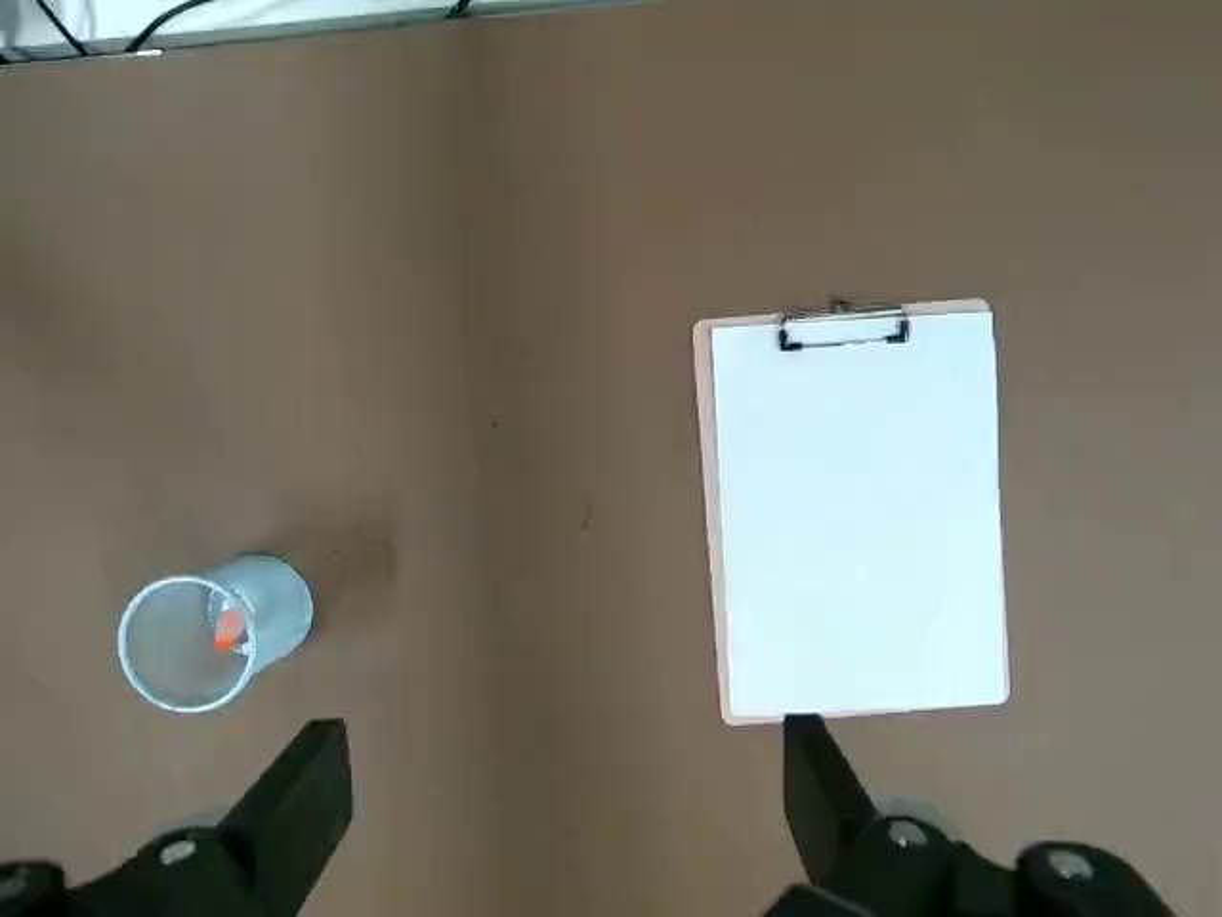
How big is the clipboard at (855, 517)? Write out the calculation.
True size ≈ 31.9 cm
Edges: (840, 300), (870, 713)
Size in the image = √((870 − 840)² + (713 − 300)²) = 414 px
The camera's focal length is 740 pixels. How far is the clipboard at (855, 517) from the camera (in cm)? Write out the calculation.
Distance from the camera = focal length × true size ÷ size in the image = 740 × 31.9 ÷ 414 = 57.0 cm
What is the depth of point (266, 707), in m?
0.57
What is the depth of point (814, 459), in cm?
56.2
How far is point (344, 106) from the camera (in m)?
0.56
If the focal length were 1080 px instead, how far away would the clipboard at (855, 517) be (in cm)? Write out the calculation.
Distance from the camera = focal length × true size ÷ size in the image = 1080 × 31.9 ÷ 414 = 83.2 cm
